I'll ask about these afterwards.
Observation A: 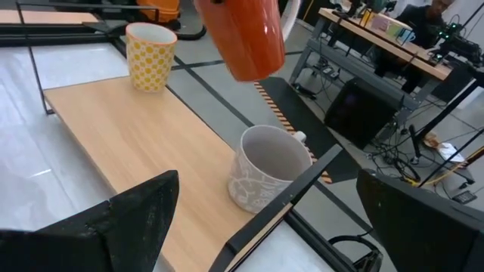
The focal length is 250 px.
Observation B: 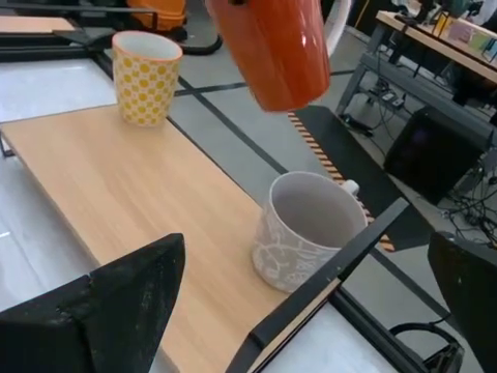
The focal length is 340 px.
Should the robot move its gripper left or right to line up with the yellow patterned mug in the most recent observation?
Left
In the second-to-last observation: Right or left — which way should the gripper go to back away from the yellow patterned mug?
Right
